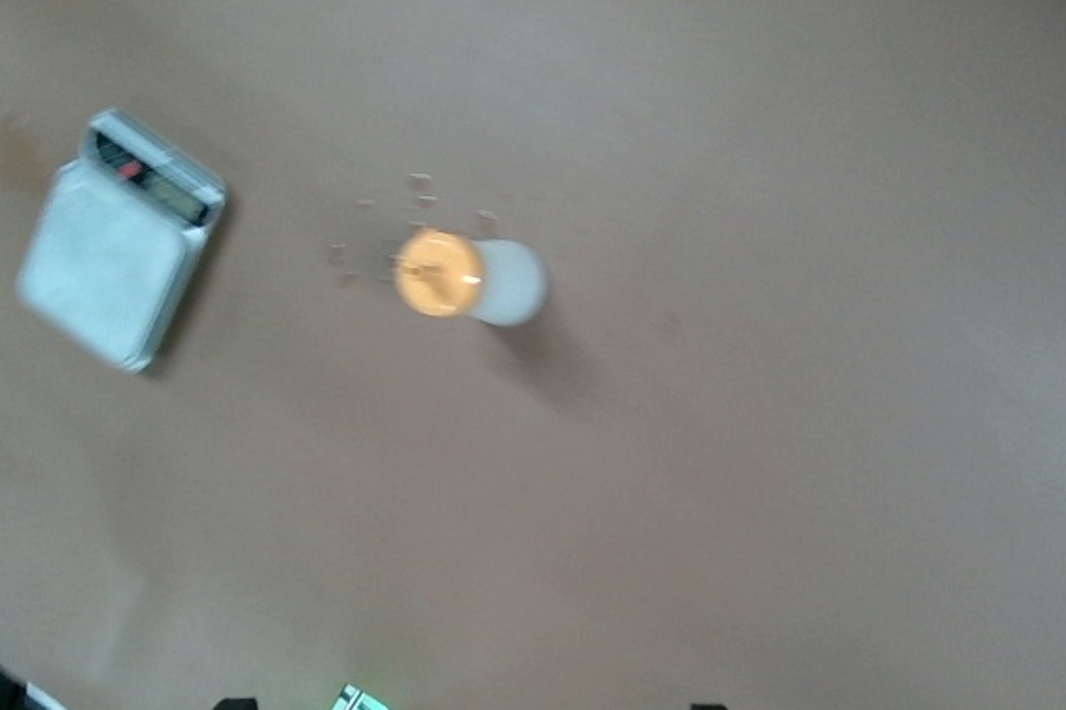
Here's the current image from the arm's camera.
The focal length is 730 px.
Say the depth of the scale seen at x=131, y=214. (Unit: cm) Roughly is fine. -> About 65 centimetres
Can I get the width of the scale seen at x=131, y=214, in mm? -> About 153 millimetres
